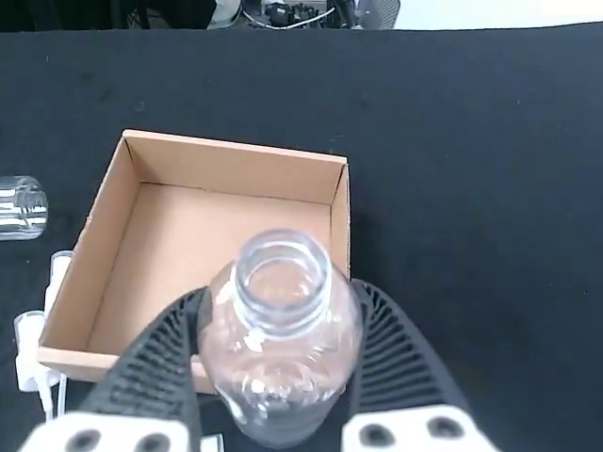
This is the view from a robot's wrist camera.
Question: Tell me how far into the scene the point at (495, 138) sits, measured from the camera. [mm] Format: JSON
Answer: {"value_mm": 355}

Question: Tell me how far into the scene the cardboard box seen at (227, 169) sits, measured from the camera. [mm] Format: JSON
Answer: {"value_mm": 287}

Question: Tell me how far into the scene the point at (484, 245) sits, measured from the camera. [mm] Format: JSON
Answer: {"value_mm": 307}

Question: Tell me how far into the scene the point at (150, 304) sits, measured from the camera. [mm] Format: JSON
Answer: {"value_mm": 265}

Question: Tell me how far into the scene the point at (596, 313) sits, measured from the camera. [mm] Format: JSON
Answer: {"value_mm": 288}

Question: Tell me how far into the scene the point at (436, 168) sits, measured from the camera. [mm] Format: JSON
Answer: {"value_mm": 337}

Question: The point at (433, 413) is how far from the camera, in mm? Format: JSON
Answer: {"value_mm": 80}

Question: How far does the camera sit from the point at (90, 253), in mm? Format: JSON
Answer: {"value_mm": 246}

